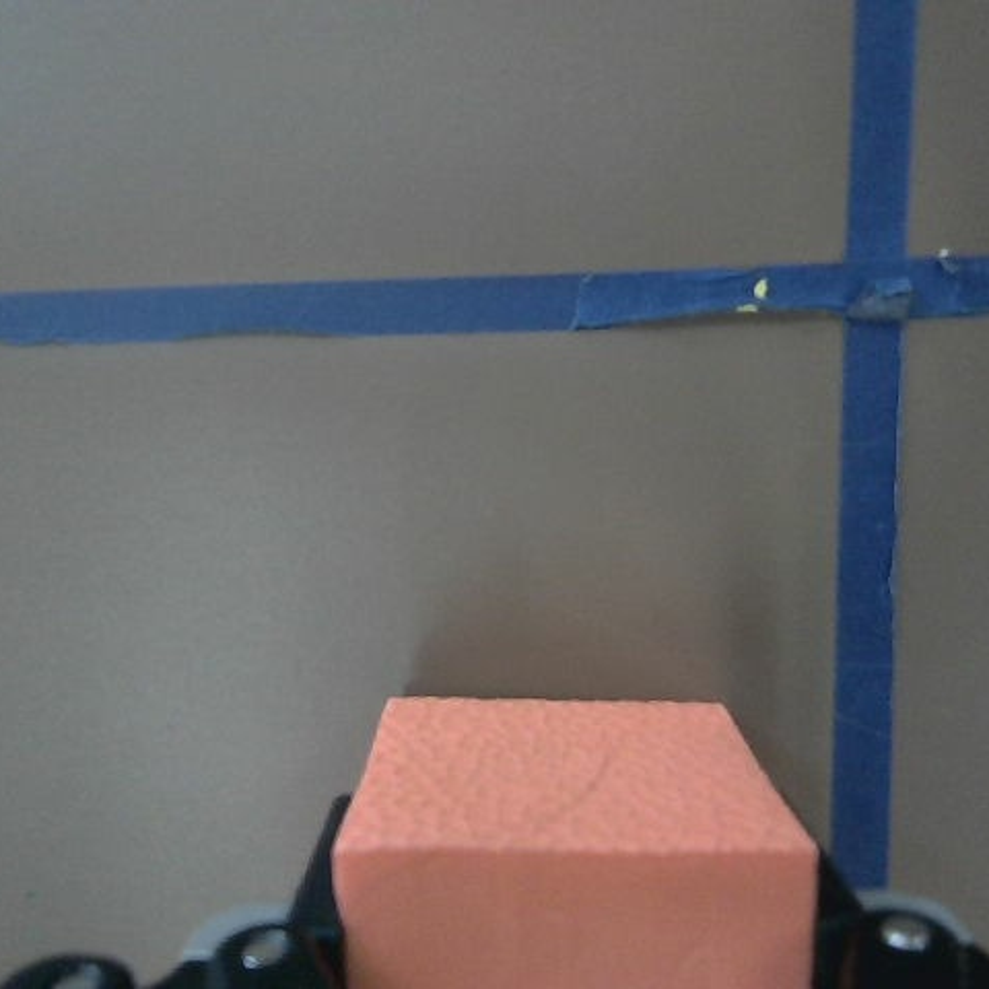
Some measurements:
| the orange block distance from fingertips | 0.045 metres. |
